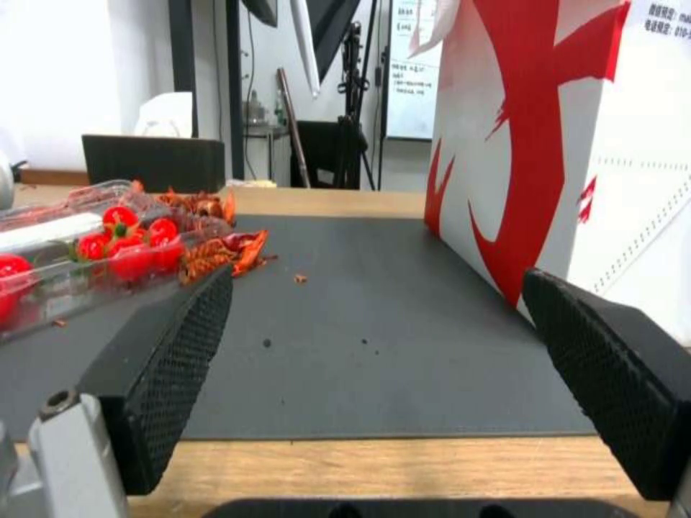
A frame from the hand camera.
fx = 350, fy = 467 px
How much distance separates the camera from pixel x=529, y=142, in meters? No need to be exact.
0.25

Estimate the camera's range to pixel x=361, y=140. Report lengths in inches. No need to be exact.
81

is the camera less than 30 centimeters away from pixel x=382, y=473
yep

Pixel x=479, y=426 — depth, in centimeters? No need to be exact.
17

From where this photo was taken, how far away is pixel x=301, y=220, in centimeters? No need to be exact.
53

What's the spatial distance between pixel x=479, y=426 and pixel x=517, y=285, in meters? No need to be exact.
0.13

